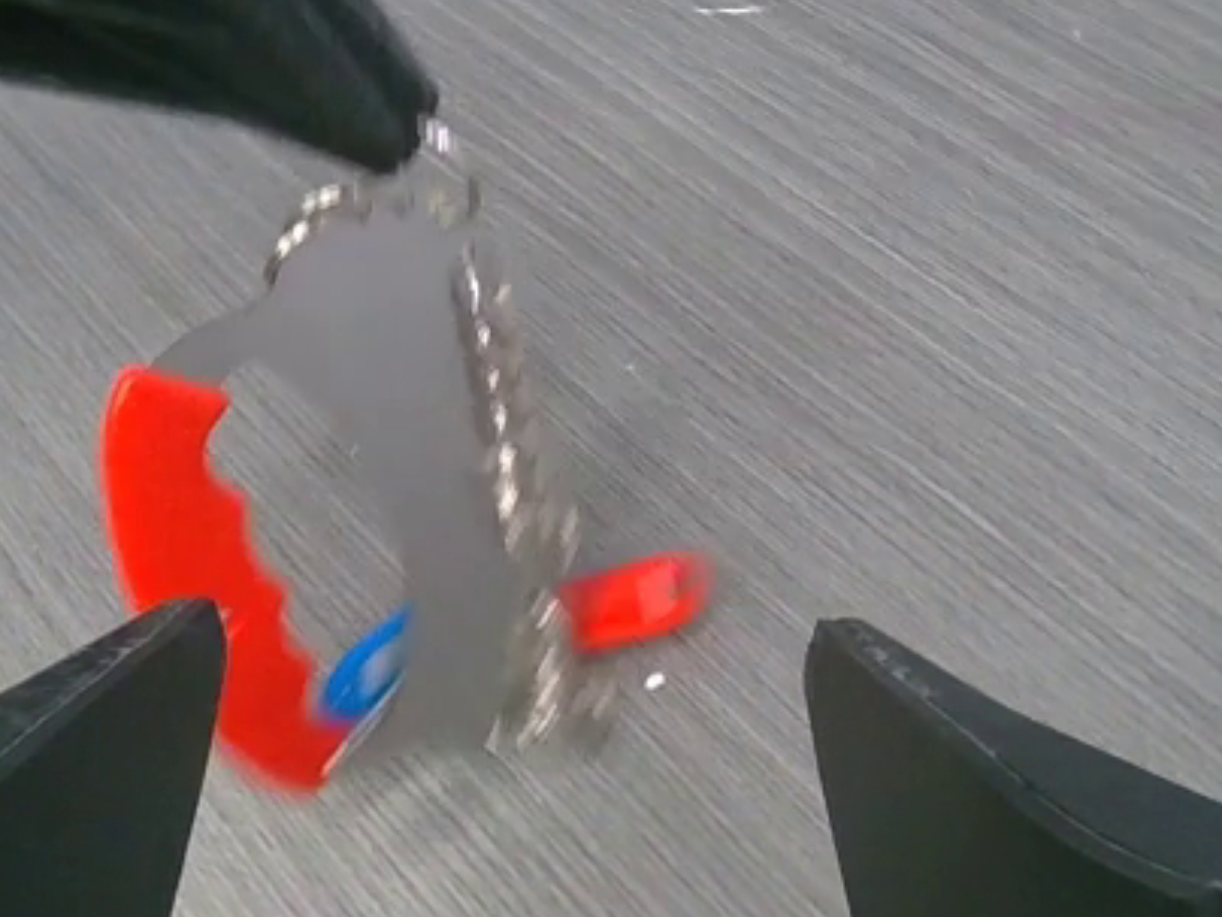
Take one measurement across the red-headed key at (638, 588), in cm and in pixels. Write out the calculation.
Actual size: about 2.1 cm
Opposite edges: (631, 561), (651, 640)
Apparent size = sqrt((651 - 631)^2 + (640 - 561)^2) = 81 px
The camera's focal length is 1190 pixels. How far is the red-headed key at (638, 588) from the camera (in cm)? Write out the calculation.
Depth = focal length * actual size / apparent size = 1190 * 2.1 / 81 = 30.9 cm
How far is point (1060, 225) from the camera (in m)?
0.346
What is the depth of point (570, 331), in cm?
35.8
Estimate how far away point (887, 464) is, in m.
0.322
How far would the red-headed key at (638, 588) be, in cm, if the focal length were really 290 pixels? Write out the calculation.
Depth = focal length * actual size / apparent size = 290 * 2.1 / 81 = 7.5 cm
